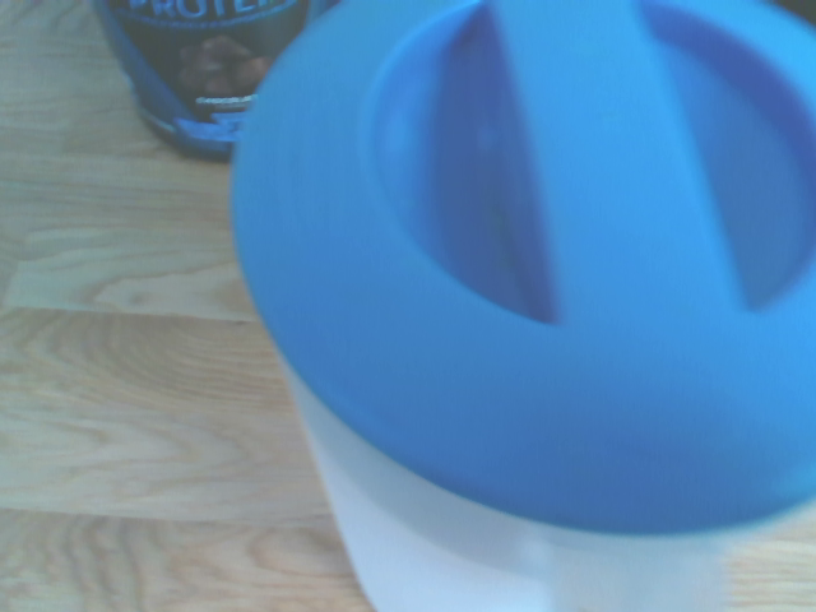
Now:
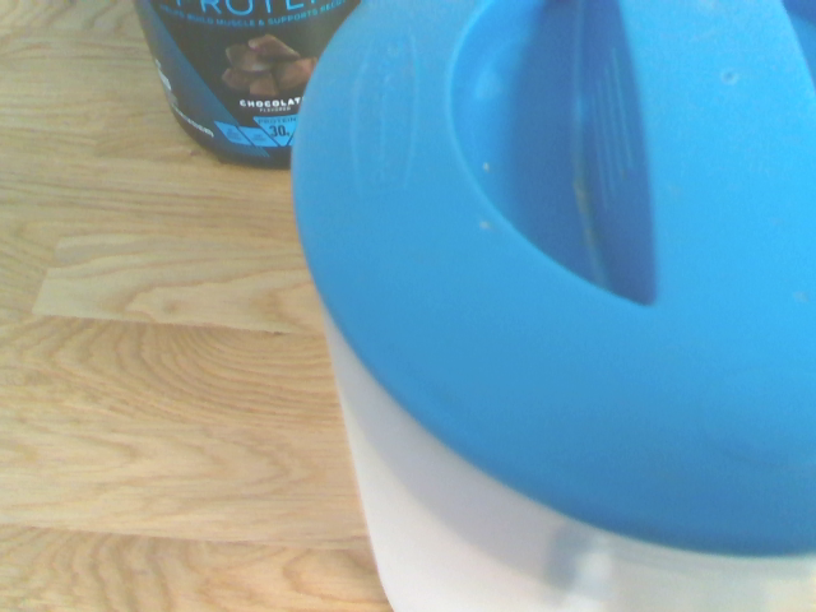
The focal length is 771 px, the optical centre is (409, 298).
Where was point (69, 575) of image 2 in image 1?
[44, 555]
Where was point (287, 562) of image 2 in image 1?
[251, 540]
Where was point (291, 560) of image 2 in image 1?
[254, 536]
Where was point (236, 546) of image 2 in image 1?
[202, 524]
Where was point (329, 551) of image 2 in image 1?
[290, 527]
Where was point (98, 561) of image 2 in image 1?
[71, 541]
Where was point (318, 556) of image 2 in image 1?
[279, 532]
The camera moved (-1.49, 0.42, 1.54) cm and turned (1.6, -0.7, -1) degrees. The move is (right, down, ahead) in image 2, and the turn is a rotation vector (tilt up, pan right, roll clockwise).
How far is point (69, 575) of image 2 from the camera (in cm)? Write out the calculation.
Same point in image 1: (44, 555)
Lens distortion: small
With the camera's turn undone = (44, 555) rotated by (-1.6, 0.7, 1) degrees = (47, 571)
Parallax in x = 47 - 69 = -22 px
Pixels from centre = 47 - 409 = -362 px
Depth = (focal length * move right - pixels from centre * move ahead) / parallax = (771 * (-1.49) - (-362) * 1.54) / (-22) = (-1148.79 - (-557.48)) / (-22) = -591.31 / (-22) = 26.9 cm
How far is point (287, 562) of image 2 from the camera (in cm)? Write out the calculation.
Same point in image 1: (251, 540)
Lens distortion: small
With the camera's turn undone = (251, 540) rotated by (-1.6, 0.7, 1) degrees = (255, 560)
Parallax in x = 255 - 287 = -32 px
Pixels from centre = 255 - 409 = -154 px
Depth = (focal length * move right - pixels from centre * move ahead) / parallax = (771 * (-1.49) - (-154) * 1.54) / (-32) = (-1148.79 - (-237.16)) / (-32) = -911.63 / (-32) = 28.5 cm
